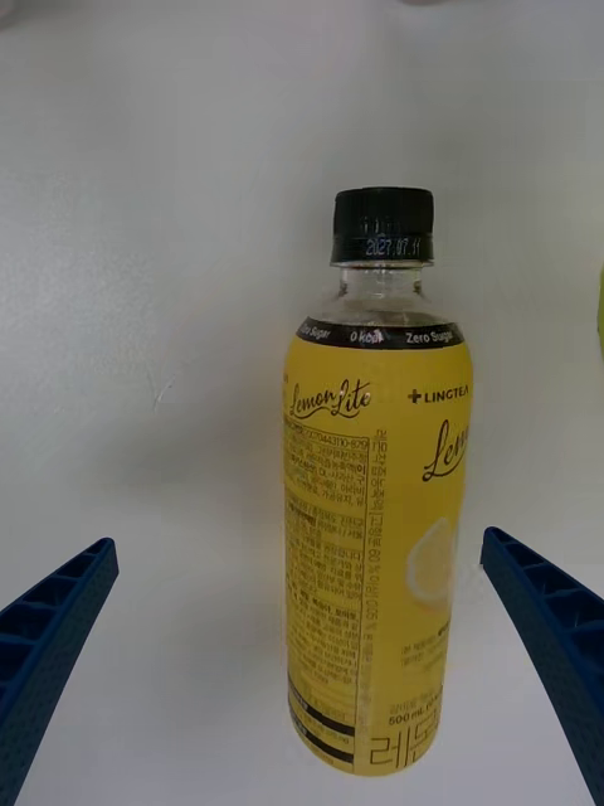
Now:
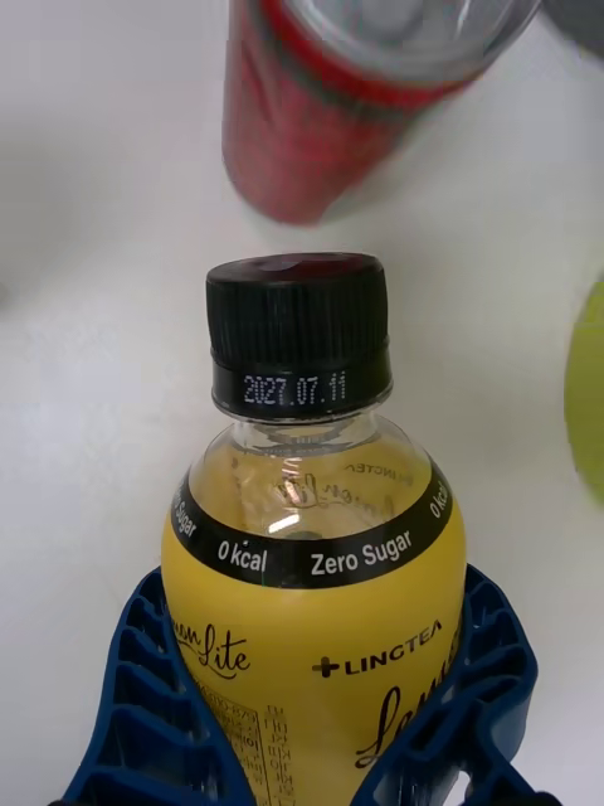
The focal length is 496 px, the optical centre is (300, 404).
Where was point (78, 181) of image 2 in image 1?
out of view
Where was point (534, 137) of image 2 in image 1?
out of view
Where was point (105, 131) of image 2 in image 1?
out of view
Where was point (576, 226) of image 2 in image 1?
out of view
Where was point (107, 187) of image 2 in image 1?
out of view
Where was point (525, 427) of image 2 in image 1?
[551, 290]
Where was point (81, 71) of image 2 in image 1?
out of view
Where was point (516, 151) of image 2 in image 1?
out of view
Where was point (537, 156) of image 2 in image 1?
out of view
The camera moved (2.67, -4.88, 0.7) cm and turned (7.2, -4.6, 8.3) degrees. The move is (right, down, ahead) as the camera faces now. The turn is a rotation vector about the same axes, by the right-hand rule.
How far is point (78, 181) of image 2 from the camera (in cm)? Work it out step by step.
Match in image 1: out of view, so can't triangulate
Estimated depth: about 15.7 cm
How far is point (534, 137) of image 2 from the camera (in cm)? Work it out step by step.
Match in image 1: out of view, so can't triangulate
Estimated depth: about 18.4 cm
